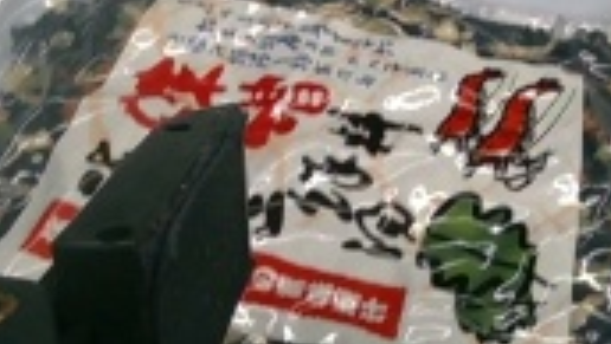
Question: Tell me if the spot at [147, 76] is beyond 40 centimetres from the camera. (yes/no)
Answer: No

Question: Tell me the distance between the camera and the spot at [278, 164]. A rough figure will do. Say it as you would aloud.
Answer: Eighteen centimetres

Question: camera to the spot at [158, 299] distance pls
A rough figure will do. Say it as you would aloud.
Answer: Seven centimetres

